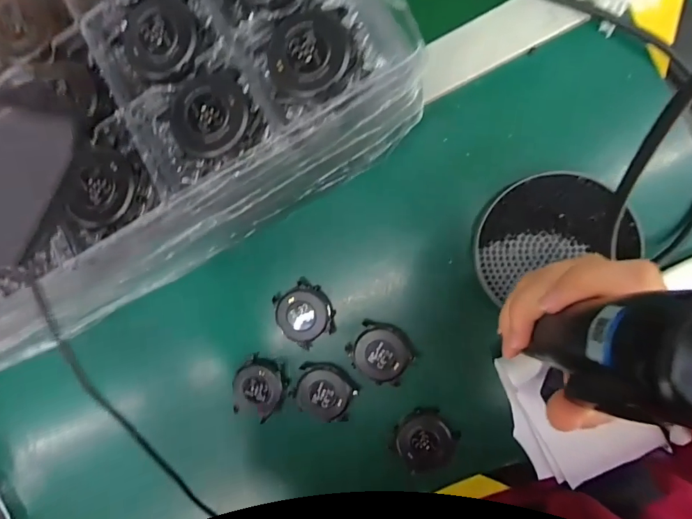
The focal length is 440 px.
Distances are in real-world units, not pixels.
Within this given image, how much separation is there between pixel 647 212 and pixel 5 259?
408mm

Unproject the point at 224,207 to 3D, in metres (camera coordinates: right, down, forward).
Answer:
(-0.073, -0.032, 0.273)

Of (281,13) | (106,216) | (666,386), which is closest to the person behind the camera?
(666,386)

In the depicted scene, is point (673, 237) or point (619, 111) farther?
point (619, 111)

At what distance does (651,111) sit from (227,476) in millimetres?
600

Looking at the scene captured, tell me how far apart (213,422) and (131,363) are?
129 millimetres

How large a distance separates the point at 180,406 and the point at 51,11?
1.496ft

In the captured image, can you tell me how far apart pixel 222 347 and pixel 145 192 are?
388 millimetres

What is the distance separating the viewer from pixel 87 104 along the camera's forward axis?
254 millimetres

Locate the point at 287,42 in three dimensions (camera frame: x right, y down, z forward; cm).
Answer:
(-3.0, -11.0, 22.7)

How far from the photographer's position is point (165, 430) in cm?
56.1

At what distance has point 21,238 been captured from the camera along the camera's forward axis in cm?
18.1

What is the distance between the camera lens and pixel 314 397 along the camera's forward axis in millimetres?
366

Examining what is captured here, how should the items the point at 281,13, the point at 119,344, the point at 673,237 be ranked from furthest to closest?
the point at 119,344, the point at 673,237, the point at 281,13

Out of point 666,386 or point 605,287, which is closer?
point 666,386

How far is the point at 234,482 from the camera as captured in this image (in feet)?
1.896

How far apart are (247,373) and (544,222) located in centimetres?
26.6

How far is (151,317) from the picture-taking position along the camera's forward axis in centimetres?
55.7

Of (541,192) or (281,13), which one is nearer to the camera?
(281,13)

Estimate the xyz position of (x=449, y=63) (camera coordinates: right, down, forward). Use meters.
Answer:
(0.083, -0.155, 0.350)

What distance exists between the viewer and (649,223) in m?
0.339

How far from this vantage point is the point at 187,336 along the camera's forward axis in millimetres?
584

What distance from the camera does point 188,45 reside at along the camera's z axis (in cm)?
24.2
